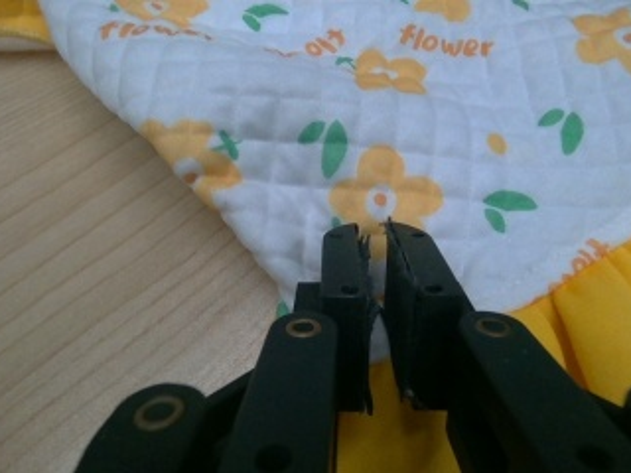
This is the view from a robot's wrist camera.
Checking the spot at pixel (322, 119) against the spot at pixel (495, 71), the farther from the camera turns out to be the spot at pixel (495, 71).
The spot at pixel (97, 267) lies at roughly 4.7 inches from the camera.
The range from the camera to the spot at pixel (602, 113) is 4.2 inches.
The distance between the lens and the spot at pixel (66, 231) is 4.9 inches.
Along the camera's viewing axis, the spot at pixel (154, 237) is 4.8 inches out.
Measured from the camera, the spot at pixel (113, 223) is 4.9 inches away.
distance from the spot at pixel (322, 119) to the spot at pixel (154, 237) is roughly 2.3 inches
